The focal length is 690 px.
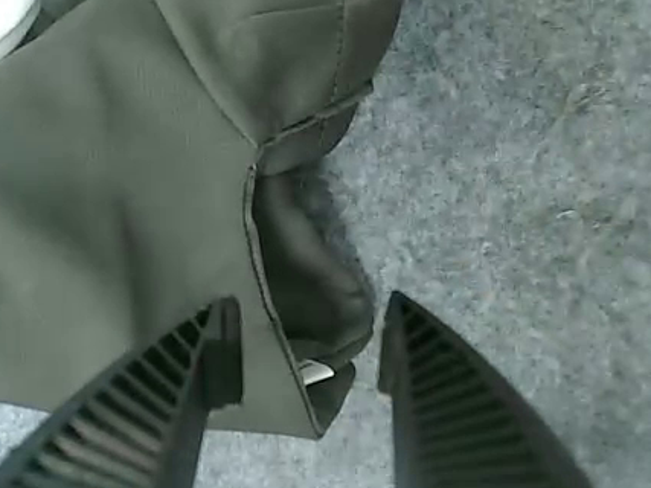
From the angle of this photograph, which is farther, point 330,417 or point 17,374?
point 330,417

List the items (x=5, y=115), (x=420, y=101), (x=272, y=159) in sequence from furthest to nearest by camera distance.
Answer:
1. (x=420, y=101)
2. (x=272, y=159)
3. (x=5, y=115)

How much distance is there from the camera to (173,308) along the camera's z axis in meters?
0.183

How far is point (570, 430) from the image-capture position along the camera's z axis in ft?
0.837

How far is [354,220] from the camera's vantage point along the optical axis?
234 mm

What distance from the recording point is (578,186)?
23.3 centimetres

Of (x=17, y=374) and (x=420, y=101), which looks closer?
(x=17, y=374)

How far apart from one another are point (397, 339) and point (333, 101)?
89mm

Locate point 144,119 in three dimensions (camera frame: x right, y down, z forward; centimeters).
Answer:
(-4.6, -3.1, 17.0)

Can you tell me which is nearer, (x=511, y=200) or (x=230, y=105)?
(x=230, y=105)

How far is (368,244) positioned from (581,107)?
0.268 feet

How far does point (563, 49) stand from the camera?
0.222 m

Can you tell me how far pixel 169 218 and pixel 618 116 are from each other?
0.148 metres

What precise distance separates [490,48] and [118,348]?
0.478 feet

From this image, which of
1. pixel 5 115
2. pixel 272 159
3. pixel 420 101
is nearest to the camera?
pixel 5 115

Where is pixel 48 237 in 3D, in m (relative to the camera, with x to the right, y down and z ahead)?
(-0.066, -0.002, 0.161)

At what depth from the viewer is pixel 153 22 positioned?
0.169 m

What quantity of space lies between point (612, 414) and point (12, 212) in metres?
0.210

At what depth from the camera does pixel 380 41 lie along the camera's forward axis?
18.3 cm

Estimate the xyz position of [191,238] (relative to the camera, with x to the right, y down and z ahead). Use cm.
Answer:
(-3.6, -0.1, 18.2)

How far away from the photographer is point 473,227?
0.774ft

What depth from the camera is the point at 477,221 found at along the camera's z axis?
0.235m

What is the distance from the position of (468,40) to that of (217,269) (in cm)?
11.0
